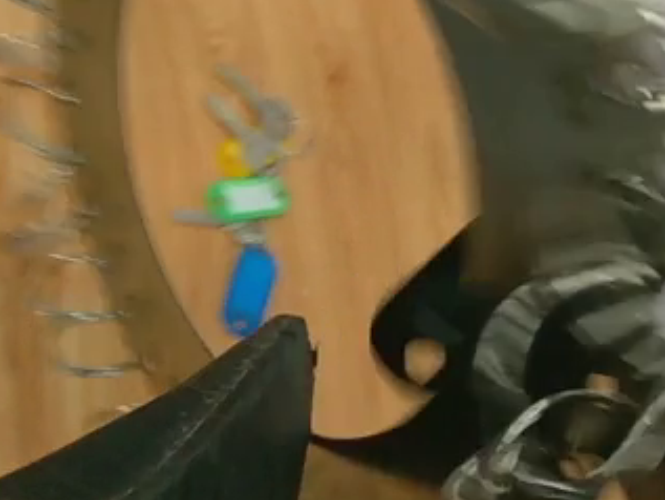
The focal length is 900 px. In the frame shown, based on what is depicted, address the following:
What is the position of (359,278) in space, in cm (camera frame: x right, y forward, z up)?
(1.7, 50.3, -1.5)

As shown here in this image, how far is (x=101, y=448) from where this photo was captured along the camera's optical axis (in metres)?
0.097

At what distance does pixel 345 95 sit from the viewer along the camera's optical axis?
54.5cm

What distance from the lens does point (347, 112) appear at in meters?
0.539

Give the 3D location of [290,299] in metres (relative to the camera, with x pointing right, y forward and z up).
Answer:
(-0.019, 0.471, -0.025)

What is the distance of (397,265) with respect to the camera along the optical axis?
0.524m

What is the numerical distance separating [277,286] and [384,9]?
0.225 metres

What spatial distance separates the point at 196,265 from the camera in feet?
1.454

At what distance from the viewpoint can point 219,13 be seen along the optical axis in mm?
504

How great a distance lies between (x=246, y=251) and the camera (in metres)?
0.457

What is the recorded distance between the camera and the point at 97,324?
403 mm

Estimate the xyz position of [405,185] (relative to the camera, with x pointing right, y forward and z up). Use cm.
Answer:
(4.7, 55.3, 3.9)

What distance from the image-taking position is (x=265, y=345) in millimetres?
135
